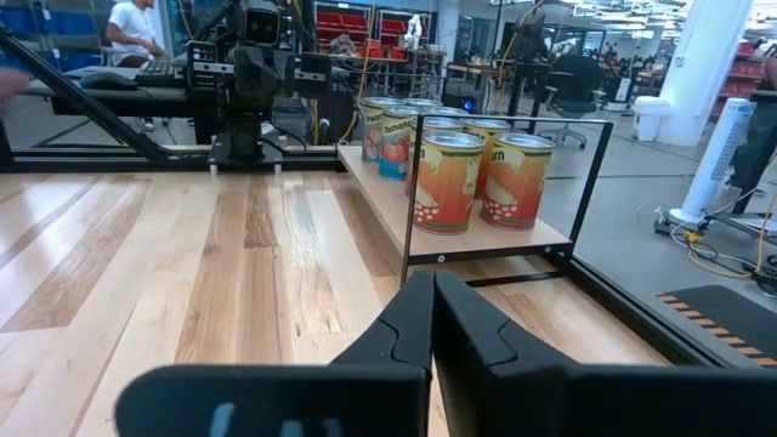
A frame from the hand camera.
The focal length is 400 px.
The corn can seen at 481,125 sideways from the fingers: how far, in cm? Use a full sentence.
Measured left/right from the fingertips, the corn can seen at 481,125 sits 10 centimeters to the right.
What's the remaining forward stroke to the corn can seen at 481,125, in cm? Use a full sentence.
Projected onto the approach axis, the distance from the fingertips to the corn can seen at 481,125 comes to 41 centimeters.
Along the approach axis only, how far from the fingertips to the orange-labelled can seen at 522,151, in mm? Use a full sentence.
Along where the gripper points, the separation between its tips and the orange-labelled can seen at 522,151 is 326 millimeters.
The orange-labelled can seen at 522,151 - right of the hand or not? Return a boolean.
true
